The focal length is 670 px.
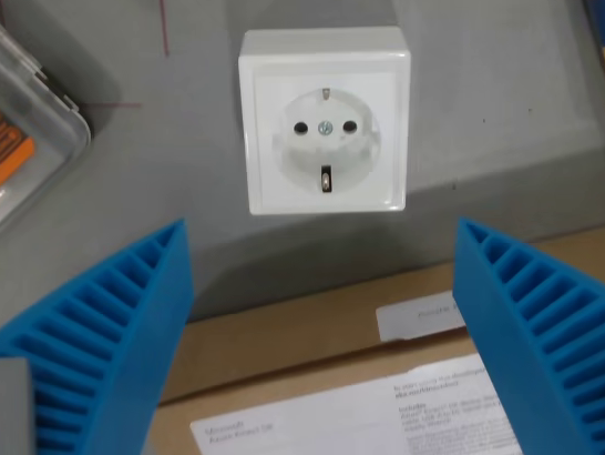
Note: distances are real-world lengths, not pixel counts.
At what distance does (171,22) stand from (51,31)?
4.9 centimetres

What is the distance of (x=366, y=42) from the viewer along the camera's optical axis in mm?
250

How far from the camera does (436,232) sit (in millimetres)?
317

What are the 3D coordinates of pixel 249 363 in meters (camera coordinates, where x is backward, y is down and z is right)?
(-0.288, 0.058, -0.023)

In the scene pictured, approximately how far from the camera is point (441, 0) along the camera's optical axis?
270 millimetres

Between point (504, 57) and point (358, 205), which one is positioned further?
point (504, 57)

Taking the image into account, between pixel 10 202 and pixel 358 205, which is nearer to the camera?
pixel 358 205

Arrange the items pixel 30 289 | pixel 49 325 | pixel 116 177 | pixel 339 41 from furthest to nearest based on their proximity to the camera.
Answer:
1. pixel 30 289
2. pixel 116 177
3. pixel 339 41
4. pixel 49 325

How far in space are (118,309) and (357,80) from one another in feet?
0.471

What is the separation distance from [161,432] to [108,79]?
15.1 centimetres

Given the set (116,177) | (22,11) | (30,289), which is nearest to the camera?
(22,11)

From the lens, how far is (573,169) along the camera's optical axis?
30.2 cm

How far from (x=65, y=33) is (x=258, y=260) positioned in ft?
0.424

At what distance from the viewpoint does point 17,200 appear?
0.285 meters

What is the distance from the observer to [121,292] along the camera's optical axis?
4.93 inches

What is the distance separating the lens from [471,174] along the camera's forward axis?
0.304m

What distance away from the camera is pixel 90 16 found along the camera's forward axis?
0.275 meters

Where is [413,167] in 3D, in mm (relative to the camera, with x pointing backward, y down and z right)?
(-302, -27, 50)

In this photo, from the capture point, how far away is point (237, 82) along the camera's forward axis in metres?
0.286

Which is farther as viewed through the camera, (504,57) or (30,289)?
(30,289)

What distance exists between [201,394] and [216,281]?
63 mm

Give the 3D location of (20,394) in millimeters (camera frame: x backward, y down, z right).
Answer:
(-90, 22, -37)

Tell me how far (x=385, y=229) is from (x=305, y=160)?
0.072 m
